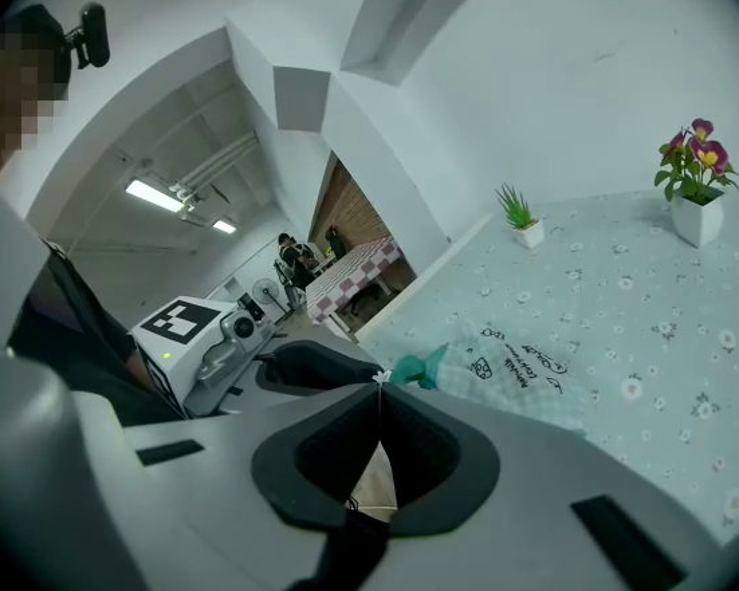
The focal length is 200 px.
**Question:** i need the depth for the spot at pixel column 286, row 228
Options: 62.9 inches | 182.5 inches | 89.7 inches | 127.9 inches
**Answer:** 182.5 inches

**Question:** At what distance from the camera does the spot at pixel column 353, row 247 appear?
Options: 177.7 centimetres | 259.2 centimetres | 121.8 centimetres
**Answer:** 259.2 centimetres

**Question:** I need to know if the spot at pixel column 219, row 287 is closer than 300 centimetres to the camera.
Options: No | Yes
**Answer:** No

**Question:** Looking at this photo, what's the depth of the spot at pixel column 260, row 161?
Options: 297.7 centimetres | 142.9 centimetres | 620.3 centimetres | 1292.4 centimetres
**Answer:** 297.7 centimetres

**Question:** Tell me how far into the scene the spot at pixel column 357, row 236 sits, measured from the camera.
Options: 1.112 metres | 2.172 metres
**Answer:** 2.172 metres

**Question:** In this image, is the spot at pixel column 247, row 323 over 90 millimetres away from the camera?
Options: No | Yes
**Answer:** Yes

